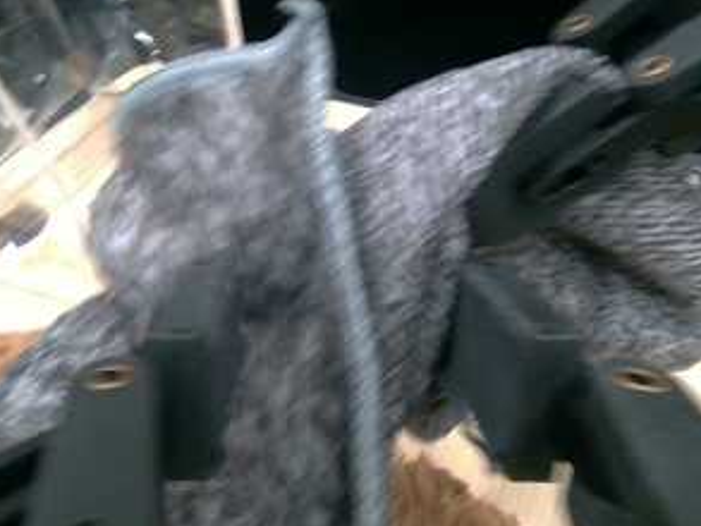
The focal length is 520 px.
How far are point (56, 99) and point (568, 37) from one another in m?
0.490

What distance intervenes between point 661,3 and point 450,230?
0.076m

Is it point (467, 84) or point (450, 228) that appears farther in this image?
point (467, 84)

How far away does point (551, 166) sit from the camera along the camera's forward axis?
0.103 meters

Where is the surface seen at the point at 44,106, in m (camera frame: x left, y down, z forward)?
(0.288, -0.148, 0.462)

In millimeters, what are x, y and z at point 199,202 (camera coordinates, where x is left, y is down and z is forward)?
(32, -13, 108)

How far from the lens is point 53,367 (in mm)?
96

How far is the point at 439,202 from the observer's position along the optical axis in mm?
98

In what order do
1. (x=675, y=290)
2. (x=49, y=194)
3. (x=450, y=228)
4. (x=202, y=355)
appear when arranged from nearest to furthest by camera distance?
(x=202, y=355), (x=450, y=228), (x=675, y=290), (x=49, y=194)

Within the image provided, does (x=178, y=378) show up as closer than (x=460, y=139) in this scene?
Yes

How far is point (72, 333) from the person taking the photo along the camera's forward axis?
0.102m

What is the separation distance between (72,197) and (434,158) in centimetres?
39.4

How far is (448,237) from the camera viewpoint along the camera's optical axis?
9.8 cm

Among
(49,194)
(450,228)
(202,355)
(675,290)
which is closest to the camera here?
(202,355)

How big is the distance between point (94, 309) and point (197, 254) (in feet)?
0.088

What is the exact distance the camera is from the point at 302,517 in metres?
0.104

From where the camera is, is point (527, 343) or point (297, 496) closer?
point (527, 343)

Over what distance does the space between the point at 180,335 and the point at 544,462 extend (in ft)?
0.179

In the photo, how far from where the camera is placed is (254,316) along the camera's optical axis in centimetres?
9.9

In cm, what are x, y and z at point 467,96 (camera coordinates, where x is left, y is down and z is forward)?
(-2.6, -3.7, 12.0)

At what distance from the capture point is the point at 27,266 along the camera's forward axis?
1.180 ft

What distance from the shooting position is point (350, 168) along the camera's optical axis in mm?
103
